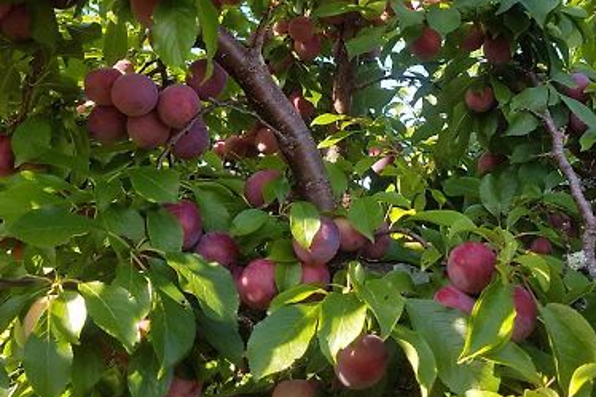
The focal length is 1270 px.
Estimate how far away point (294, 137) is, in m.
1.211
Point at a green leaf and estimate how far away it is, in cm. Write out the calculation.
Location: (450, 346)
Opposite edges: (413, 298), (480, 389)
Span in pixels = √((480 - 413)² + (389 - 298)²) = 113 px
Real span ≈ 8.7 cm
Depth = focal length · real span / span in pixels = 1270 · 8.7 / 113 = 97.8 cm
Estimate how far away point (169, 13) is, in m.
1.024
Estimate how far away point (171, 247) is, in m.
1.045
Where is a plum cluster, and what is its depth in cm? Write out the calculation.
Location: (147, 110)
Opposite edges: (85, 94), (206, 125)
Span in pixels = √((206 - 85)² + (125 - 94)²) = 125 px
Real span ≈ 11.8 cm
Depth = focal length · real span / span in pixels = 1270 · 11.8 / 125 = 119.9 cm
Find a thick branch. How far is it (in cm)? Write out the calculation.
Location: (278, 118)
Opposite edges: (222, 29), (332, 208)
Span in pixels = √((332 - 222)² + (208 - 29)²) = 210 px
Real span ≈ 19.9 cm
Depth = focal length · real span / span in pixels = 1270 · 19.9 / 210 = 120.3 cm
